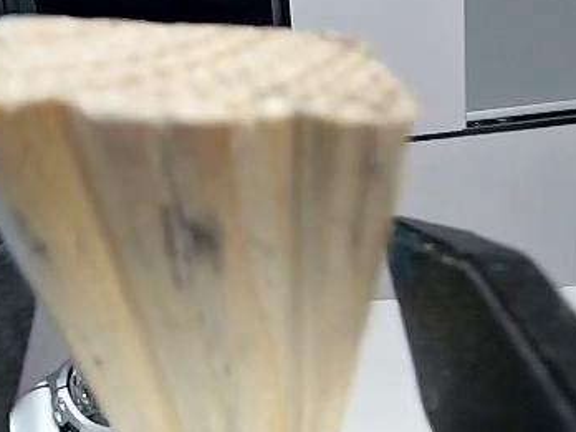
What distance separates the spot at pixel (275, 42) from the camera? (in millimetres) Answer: approximately 83 millimetres
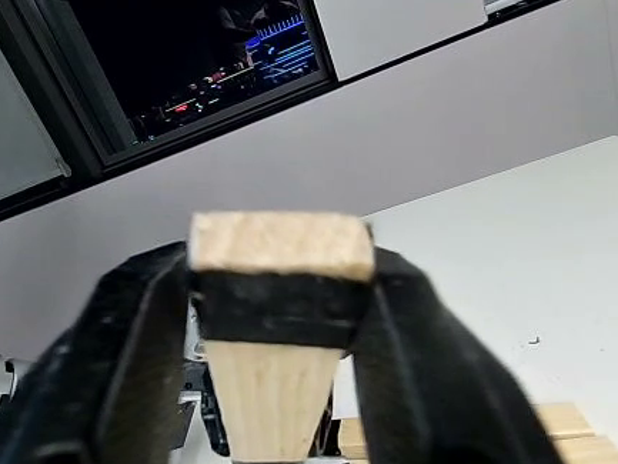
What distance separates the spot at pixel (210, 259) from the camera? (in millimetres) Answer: approximately 77 millimetres
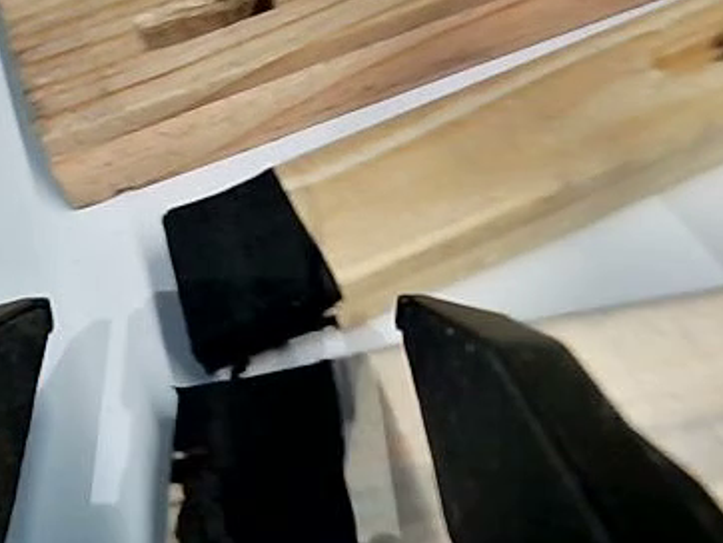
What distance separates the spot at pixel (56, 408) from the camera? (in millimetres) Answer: approximately 117 millimetres
